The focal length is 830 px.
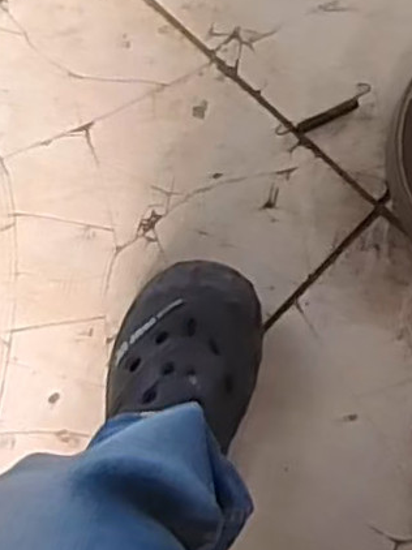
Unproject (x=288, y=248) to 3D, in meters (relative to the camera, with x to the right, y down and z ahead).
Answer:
(0.073, -0.024, 0.728)

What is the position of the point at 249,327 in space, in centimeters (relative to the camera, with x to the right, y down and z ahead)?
(3.6, 4.2, 67.9)

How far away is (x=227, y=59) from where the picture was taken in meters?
0.759

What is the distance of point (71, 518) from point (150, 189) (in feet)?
1.566

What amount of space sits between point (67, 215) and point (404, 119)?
311mm

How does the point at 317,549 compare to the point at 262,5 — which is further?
the point at 262,5

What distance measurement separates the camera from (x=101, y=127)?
0.758m

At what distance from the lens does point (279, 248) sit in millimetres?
729

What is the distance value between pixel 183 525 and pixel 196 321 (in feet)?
0.685

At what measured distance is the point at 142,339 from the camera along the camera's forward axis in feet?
2.216

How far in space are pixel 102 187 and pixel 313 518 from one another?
0.336 metres

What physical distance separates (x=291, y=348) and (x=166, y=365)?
116 mm

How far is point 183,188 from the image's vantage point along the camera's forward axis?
2.445 ft

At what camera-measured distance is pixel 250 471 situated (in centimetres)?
69.7

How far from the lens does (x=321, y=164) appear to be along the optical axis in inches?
29.06

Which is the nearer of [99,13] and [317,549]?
[317,549]

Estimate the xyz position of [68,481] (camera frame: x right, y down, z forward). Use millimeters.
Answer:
(-51, 76, 322)

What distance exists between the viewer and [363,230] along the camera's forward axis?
0.727 metres

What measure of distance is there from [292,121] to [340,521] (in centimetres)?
34.4

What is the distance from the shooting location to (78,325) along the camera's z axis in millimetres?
730
